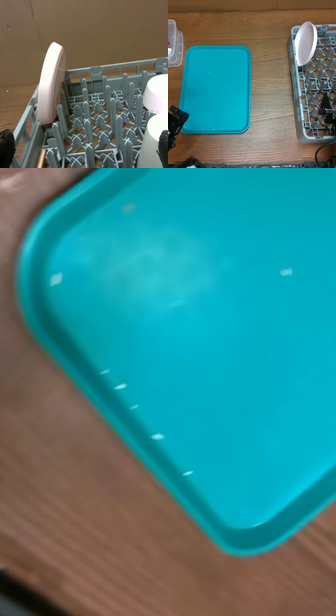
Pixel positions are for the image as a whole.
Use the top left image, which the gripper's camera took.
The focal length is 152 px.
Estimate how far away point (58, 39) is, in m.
0.563
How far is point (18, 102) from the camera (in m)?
0.514
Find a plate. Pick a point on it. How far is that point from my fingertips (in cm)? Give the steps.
Where the fingertips would meet: pixel (85, 139), depth: about 9.5 cm
Plate: pixel (51, 84), depth: about 26.2 cm
Ahead = object depth - fingertip depth = 26.2 - 9.5 = 16.7 cm
Right of the fingertips: about -5.8 cm
Down from the fingertips: about -3.3 cm
Straight-line distance = sqrt(ahead^2 + right^2 + down^2) = sqrt(16.7^2 + (-5.8)^2 + (-3.3)^2) = 18.0 cm
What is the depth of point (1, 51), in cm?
57.7
